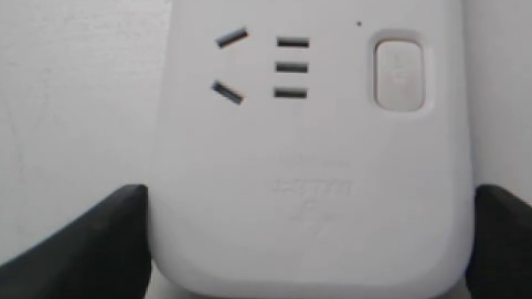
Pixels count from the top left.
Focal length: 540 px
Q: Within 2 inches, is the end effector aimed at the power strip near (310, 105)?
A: Yes.
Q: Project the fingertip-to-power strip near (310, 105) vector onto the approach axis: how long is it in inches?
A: 0.3
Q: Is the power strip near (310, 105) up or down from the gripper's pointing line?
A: up
